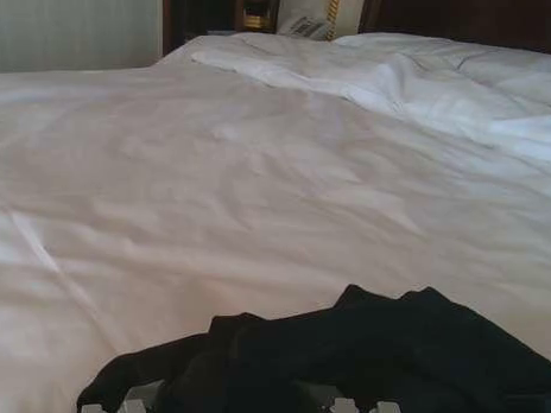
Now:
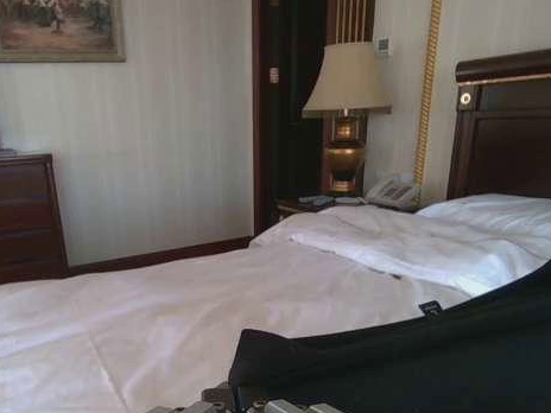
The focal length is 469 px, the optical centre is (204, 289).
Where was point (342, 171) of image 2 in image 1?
[255, 3]
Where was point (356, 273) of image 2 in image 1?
[254, 85]
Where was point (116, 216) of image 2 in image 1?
[4, 48]
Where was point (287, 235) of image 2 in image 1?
[189, 55]
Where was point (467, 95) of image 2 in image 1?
out of view
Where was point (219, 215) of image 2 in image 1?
[124, 58]
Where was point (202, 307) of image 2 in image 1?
[83, 99]
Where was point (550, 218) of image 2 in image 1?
[446, 52]
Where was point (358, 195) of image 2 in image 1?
[270, 31]
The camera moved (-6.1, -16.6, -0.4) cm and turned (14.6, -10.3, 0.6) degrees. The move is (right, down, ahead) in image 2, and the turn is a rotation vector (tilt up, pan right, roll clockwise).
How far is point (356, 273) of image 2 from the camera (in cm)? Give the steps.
Same point in image 1: (254, 85)
Lens distortion: small
Without the rotation = (254, 85) rotated by (-14.6, 10.3, -0.6) degrees = (334, 210)
Parallax in y = 210 - 273 = -63 px
Pixels from centre = 210 - 289 = -79 px
Depth = (focal length · move down - pixels from centre · move ahead) / parallax = (469 · (-16.6) - (-79) · (-0.4)) / (-63) = (-7785.4 - 31.6) / (-63) = -7817 / (-63) = 124.1 cm
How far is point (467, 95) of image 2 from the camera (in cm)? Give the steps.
Same point in image 1: out of view, so can't triangulate
Depth by eye ≈ 190.6 cm
